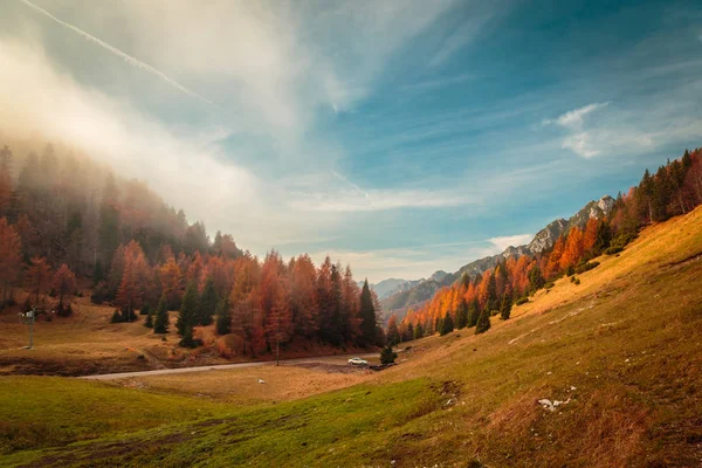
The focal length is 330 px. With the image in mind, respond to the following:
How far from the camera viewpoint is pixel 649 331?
19531mm

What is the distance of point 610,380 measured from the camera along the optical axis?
1501cm

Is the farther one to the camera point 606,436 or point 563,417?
point 563,417

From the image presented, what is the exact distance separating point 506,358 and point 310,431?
17.3m

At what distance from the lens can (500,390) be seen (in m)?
19.9

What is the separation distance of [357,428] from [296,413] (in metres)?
11.2

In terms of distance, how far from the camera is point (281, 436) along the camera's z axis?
2328cm

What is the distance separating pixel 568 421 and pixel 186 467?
71.5 feet

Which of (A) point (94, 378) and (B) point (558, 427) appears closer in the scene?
(B) point (558, 427)

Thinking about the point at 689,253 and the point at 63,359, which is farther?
the point at 63,359

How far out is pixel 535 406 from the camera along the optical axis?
14.8 metres

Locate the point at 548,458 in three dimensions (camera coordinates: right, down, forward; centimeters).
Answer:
(674, 766, 1139)

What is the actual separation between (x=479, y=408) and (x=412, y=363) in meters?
34.0

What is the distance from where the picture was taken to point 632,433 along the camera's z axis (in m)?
10.9

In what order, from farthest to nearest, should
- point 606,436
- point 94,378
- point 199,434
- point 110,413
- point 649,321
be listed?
point 94,378, point 110,413, point 199,434, point 649,321, point 606,436

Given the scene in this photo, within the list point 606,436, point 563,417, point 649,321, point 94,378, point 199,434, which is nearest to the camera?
point 606,436

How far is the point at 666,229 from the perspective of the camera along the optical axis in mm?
48781

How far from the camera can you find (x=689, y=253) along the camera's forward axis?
106 ft

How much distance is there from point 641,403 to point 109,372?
246 ft

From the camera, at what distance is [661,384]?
13320 mm

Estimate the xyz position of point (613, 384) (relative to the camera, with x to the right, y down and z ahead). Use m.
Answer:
(11.42, 6.54, 14.49)

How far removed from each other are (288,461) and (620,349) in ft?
64.0

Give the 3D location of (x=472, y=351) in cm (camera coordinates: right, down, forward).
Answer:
(1477, 1434, 4066)
